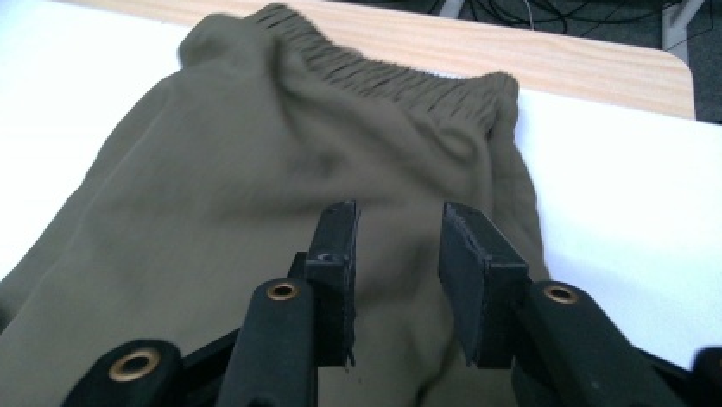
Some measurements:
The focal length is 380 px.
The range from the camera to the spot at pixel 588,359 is 52 millimetres.
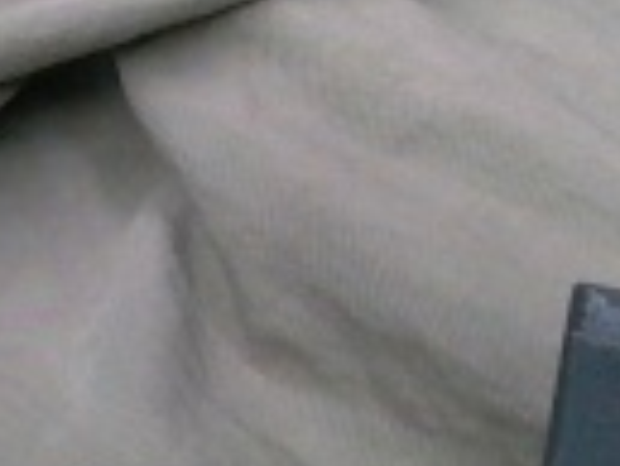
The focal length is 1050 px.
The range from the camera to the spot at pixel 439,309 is 155 millimetres.
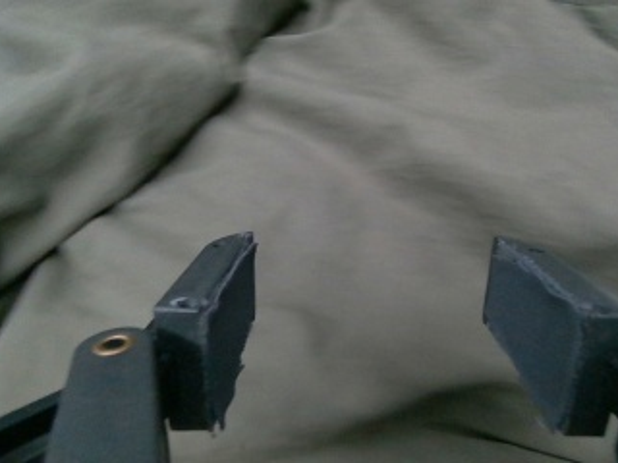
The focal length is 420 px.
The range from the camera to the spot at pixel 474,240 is 168 millimetres.
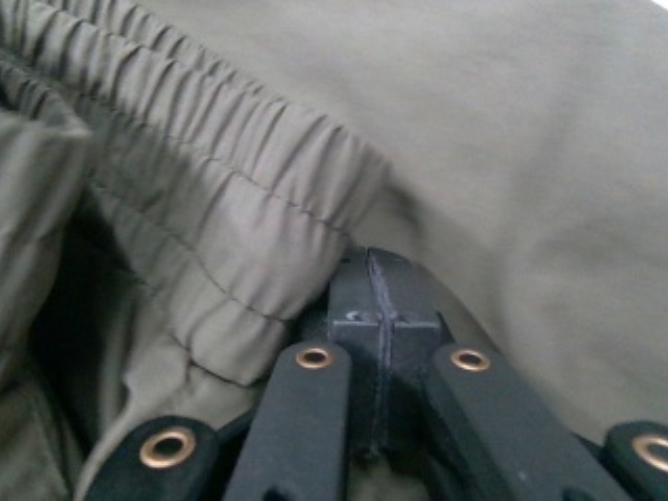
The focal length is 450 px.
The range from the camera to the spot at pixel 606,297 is 115 millimetres.
